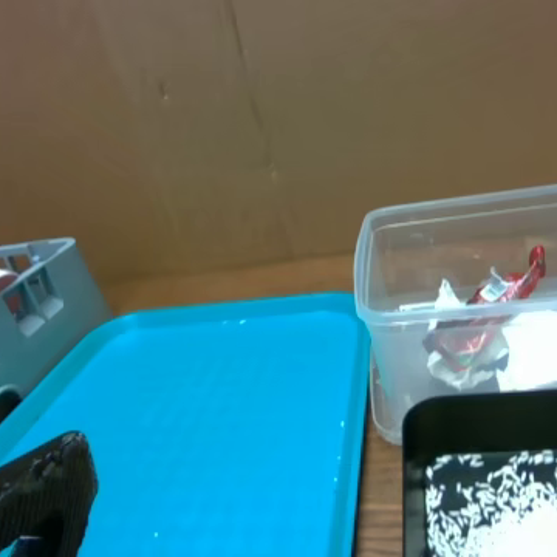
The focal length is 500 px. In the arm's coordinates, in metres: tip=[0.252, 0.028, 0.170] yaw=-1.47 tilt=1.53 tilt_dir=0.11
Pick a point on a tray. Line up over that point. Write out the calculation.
Tray: at (212, 418)
Spot straight below the gripper: below the picture
Error right in the picture ≈ -0.127 m
Error up in the picture ≈ 0.227 m
Picture right, in the arm's axes = (cos(yaw), sin(yaw)) = (cos(-1.47), sin(-1.47)) = (0.101, -0.995)
Picture up, in the arm's axes = (-sin(yaw), cos(yaw)) = (0.995, 0.101)
Move = error right × picture right + error up × picture up = -0.127 × (0.101, -0.995) + 0.227 × (0.995, 0.101) = (0.213, 0.149) m
New position = tip + move = (0.252, 0.028) + (0.213, 0.149) = (0.465, 0.177) m
Distance to move = √(0.213² + 0.149²) = 0.260 m
Lined up already (within 0.02 m)? 0.260 ≥ 0.02, so no
